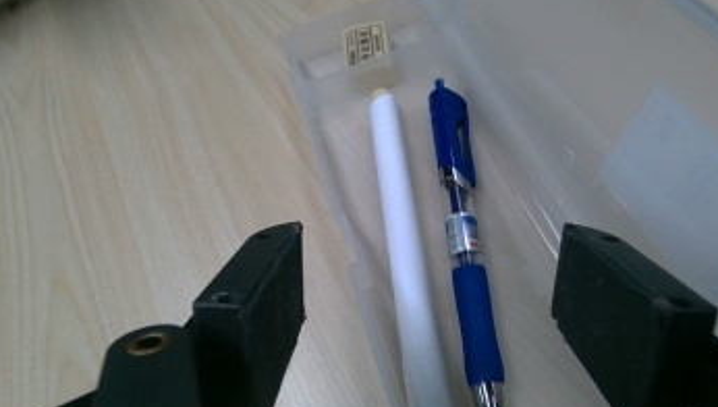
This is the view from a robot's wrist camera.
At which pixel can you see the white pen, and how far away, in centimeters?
(x=403, y=252), 15.9 cm
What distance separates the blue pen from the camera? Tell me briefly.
Looking through the camera, the blue pen is about 15.5 cm away.
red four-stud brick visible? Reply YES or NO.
NO
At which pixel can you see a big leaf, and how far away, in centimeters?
I can't spot any big leaf.
